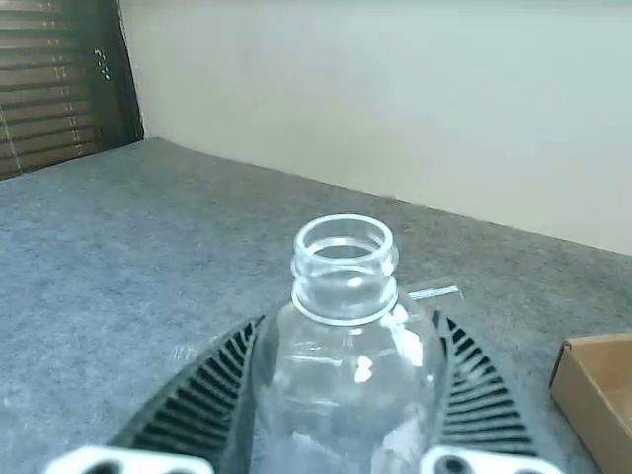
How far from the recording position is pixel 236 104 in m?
0.620

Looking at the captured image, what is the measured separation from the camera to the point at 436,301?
0.352 meters

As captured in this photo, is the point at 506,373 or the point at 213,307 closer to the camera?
the point at 506,373

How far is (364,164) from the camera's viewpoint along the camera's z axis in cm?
54.1

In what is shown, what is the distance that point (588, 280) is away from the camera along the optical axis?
38.0cm

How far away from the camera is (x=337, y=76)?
0.513 metres

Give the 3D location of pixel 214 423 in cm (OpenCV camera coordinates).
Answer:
(-2.3, 3.7, 8.9)

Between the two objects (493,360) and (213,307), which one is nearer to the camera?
(493,360)

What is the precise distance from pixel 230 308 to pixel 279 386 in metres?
0.262

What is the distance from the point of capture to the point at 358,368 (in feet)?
0.325

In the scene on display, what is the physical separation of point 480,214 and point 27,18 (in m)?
0.655

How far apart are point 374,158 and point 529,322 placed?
0.881 feet

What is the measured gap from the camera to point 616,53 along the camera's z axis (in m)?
0.362

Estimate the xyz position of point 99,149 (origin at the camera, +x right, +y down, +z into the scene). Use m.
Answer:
(-0.371, -0.143, 0.725)

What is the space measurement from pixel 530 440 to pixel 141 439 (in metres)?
0.069

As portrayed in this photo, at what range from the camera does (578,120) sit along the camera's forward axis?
0.398 meters

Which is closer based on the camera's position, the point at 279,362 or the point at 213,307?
the point at 279,362

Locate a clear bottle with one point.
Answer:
[343, 365]
